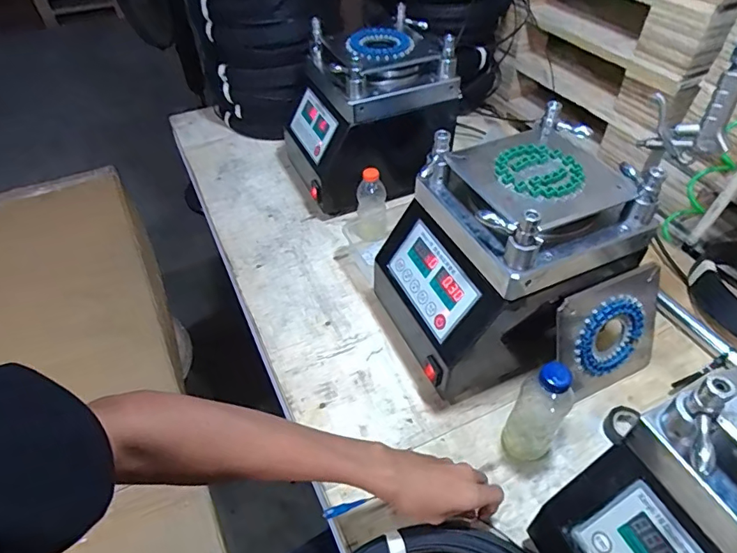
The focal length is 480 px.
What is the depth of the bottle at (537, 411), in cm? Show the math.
Opposite edges: (563, 364), (514, 460)
Actual size ≈ 12.9 cm
Apparent size = √((563 - 514)² + (460 - 364)²) = 108 px
Depth = focal length · actual size / apparent size = 480 · 12.9 / 108 = 57.3 cm
